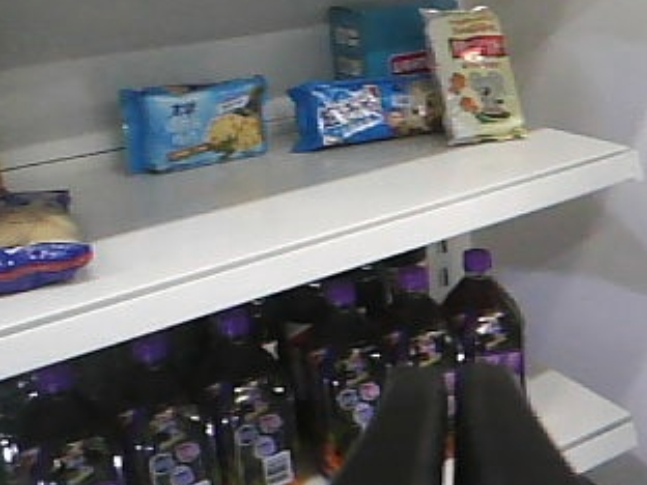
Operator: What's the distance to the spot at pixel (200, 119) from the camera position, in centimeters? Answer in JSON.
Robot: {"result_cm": 110.0}
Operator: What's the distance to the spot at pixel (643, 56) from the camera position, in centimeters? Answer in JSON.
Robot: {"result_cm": 113.3}
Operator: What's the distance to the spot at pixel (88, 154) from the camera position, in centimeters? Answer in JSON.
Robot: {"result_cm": 114.1}
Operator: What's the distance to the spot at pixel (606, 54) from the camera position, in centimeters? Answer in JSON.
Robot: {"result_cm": 117.8}
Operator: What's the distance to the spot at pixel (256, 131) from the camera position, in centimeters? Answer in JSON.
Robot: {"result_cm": 113.9}
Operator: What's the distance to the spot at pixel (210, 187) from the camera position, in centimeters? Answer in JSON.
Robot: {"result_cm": 105.0}
